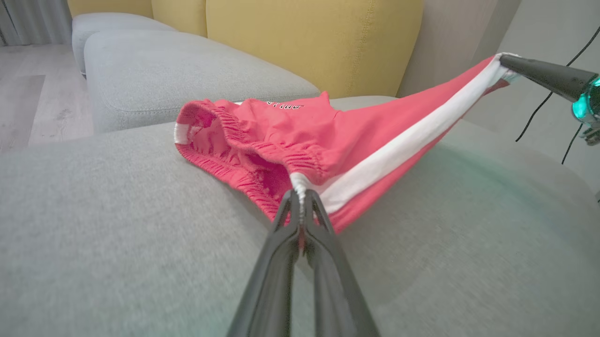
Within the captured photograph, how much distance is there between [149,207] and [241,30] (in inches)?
44.35

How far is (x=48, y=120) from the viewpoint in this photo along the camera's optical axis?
3.202 ft

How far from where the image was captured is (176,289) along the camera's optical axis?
11.9cm

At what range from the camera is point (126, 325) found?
103mm

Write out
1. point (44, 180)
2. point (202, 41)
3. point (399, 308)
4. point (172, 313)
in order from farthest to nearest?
1. point (202, 41)
2. point (44, 180)
3. point (399, 308)
4. point (172, 313)

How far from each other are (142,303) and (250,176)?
97 millimetres

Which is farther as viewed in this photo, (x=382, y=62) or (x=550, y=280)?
(x=382, y=62)

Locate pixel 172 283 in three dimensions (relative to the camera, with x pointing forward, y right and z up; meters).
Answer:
(0.121, -0.068, -0.056)

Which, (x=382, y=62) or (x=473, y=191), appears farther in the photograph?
(x=382, y=62)

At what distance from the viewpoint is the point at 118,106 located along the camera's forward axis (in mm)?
418

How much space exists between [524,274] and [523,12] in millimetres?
961

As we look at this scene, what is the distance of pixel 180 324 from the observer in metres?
0.107

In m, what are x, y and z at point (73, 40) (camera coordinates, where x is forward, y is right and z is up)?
(1.191, -1.254, 0.766)

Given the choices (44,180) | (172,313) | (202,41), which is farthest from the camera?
(202,41)

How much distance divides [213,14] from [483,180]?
4.779 feet

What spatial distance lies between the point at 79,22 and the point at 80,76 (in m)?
0.353

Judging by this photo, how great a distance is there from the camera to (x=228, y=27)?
1116mm

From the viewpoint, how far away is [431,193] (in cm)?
22.3

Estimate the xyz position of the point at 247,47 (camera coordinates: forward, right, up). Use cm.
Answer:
(102.4, -23.6, 59.1)

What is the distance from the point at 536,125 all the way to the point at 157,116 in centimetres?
109.9

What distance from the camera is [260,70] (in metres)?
0.652

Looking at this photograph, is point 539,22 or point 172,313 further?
point 539,22

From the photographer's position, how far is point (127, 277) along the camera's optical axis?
0.392 feet
